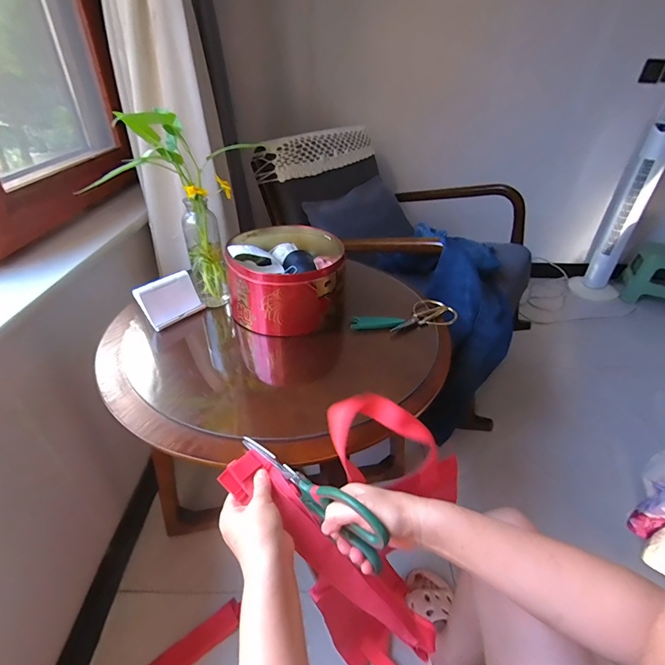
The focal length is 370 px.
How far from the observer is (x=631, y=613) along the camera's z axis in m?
0.284

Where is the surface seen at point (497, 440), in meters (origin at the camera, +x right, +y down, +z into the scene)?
(0.554, 0.362, 1.251)

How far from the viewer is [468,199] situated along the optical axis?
1.476 meters

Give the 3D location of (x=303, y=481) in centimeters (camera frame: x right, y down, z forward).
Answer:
(-3.0, 15.5, 38.9)

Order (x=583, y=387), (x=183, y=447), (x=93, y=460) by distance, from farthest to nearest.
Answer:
(x=583, y=387) → (x=93, y=460) → (x=183, y=447)

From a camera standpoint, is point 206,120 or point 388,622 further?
point 206,120

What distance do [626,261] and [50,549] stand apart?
2736 mm

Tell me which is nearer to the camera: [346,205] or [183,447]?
[183,447]

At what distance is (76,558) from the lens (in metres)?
0.729

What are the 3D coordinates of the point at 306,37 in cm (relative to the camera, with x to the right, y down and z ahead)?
(-11.5, -128.4, 162.4)

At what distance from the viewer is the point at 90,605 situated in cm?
75.3

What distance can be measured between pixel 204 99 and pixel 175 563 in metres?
1.057

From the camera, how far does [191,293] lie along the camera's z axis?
2.217 ft

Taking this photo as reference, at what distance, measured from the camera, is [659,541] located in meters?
0.858

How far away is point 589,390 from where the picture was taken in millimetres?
1451

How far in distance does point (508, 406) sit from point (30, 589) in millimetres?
1363

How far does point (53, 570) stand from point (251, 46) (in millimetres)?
2100

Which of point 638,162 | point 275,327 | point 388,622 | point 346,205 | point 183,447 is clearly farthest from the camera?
point 638,162

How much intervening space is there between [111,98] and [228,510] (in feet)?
3.467

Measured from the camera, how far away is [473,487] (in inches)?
45.68

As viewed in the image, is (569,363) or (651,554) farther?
(569,363)

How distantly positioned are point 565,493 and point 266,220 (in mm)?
1223

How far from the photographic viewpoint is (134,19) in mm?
703
